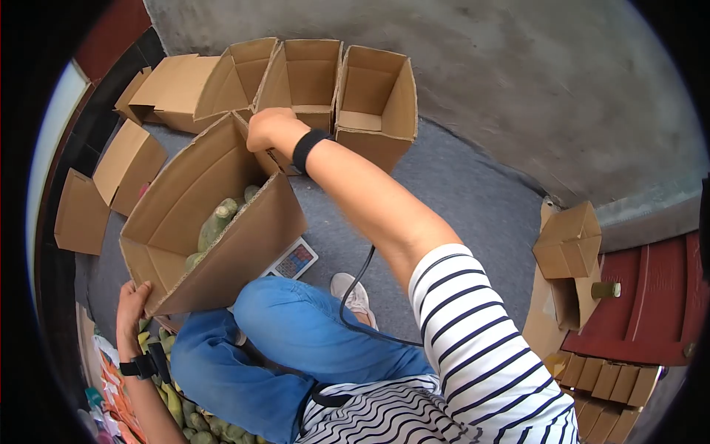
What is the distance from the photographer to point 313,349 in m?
0.307

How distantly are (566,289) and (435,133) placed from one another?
3.191 feet

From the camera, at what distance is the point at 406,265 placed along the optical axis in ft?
0.693

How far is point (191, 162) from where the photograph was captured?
0.327 m

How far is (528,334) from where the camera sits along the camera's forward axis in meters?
0.802

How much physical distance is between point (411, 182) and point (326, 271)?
0.437 meters

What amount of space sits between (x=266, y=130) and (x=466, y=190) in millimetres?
799

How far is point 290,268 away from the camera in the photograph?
25.46 inches

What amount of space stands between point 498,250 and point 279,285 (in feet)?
2.727

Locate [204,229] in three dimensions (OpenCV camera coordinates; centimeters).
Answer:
(-41.1, -0.3, 45.1)

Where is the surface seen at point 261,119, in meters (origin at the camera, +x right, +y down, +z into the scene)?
(-0.152, -0.153, 0.261)

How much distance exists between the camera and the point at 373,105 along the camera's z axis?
2.564ft

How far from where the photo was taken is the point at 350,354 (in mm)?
345

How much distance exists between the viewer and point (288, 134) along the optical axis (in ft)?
0.775

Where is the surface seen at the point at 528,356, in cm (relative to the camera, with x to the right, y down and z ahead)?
(11.4, 9.1, 11.6)

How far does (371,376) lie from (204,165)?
1.731 ft

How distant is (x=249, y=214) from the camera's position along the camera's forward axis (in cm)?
29.4

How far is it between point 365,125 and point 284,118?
641mm
